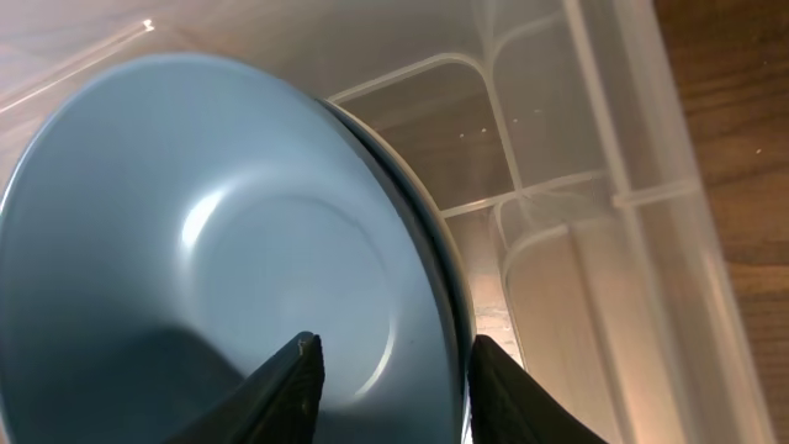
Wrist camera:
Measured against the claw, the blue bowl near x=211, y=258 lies left.
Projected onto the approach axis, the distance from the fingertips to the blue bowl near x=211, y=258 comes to 70 mm.
